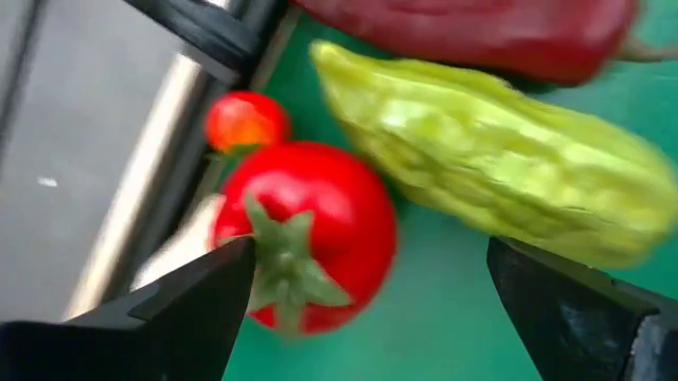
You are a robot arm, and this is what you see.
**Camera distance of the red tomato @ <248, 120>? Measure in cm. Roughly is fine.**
It's about 14 cm away.

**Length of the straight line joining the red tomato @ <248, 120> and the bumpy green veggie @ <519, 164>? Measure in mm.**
That's roughly 102 mm.

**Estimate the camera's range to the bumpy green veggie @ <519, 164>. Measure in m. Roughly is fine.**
Its depth is about 0.10 m.

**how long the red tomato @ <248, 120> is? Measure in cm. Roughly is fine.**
3 cm or so.

